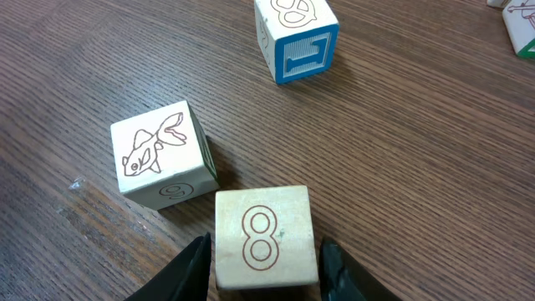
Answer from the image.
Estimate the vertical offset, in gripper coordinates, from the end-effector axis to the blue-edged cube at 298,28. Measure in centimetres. 7.1 cm up
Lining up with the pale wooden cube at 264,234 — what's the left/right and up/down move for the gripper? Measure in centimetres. 0.0 cm to the right; 1.4 cm up
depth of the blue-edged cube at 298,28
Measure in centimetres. 11.4 cm
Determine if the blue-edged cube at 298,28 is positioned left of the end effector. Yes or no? No
